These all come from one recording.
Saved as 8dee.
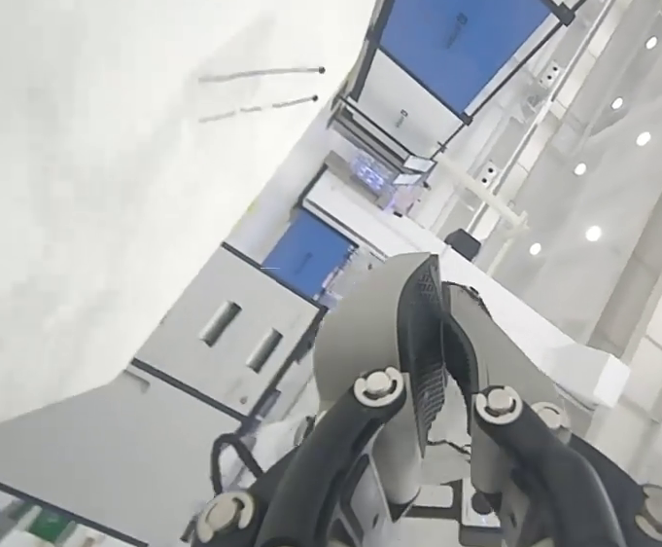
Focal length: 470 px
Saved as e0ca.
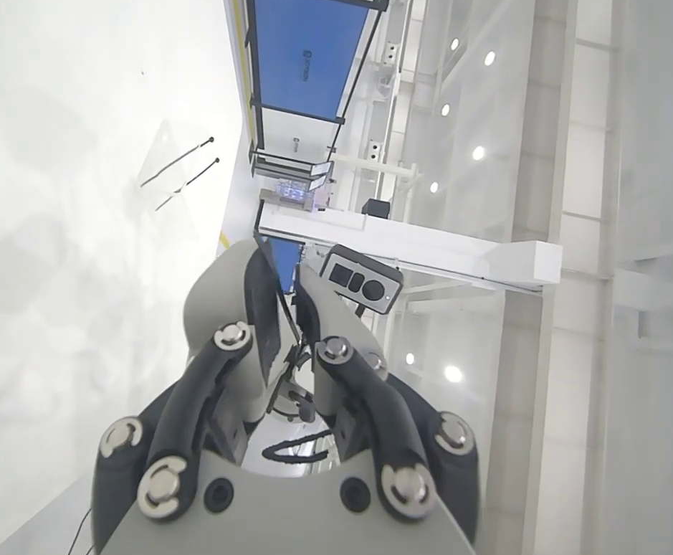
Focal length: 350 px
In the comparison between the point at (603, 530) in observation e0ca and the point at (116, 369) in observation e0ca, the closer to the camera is the point at (116, 369) in observation e0ca.
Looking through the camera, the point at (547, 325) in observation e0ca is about 398 cm away.
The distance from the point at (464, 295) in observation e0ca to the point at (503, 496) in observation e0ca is 242 cm.
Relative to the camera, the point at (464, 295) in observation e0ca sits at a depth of 495 cm.
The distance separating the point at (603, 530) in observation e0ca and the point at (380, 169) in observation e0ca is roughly 480 cm.
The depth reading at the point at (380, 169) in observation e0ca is 506 cm.
